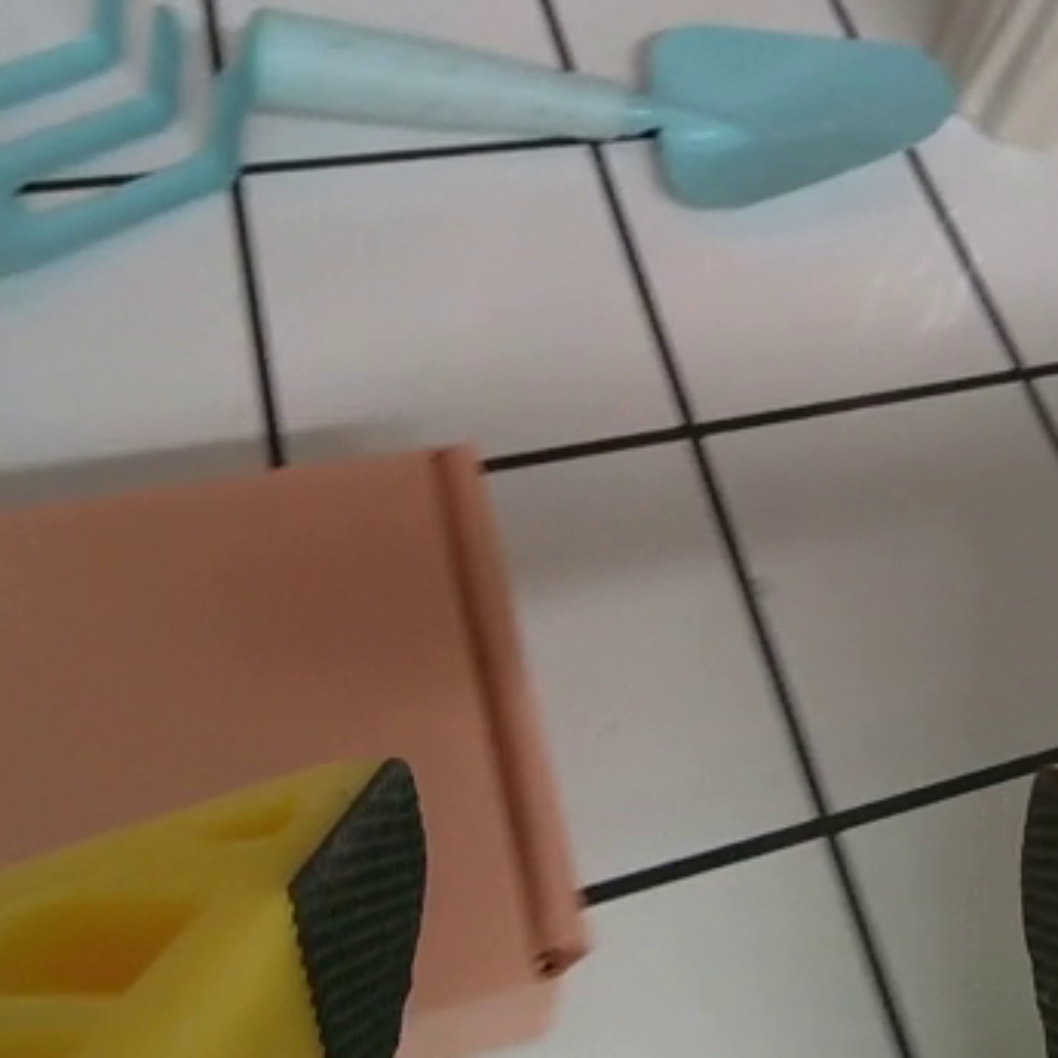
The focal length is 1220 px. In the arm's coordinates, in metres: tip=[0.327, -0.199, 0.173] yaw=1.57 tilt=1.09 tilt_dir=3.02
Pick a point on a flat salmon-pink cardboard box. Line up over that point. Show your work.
Flat salmon-pink cardboard box: pixel (99, 676)
Spot straight below the gripper: (514, 1055)
Offset right in the image ≈ -0.080 m
Offset up in the image ≈ 0.051 m
Image right, in the arm's axes = (cos(yaw), sin(yaw)) = (cos(1.57), sin(1.57)) = (0.001, 1.000)
Image up, in the arm's axes = (-sin(yaw), cos(yaw)) = (-1.000, 0.001)
Move = offset right × image right + offset up × image up = -0.080 × (0.001, 1.000) + 0.051 × (-1.000, 0.001) = (-0.051, -0.080) m
Goal = tip + move = (0.327, -0.199) + (-0.051, -0.080) = (0.276, -0.279) m
Distance to move = √((-0.051)² + (-0.080)²) = 0.095 m
Lined up before the move (within 0.02 m)? 0.095 ≥ 0.02, so no
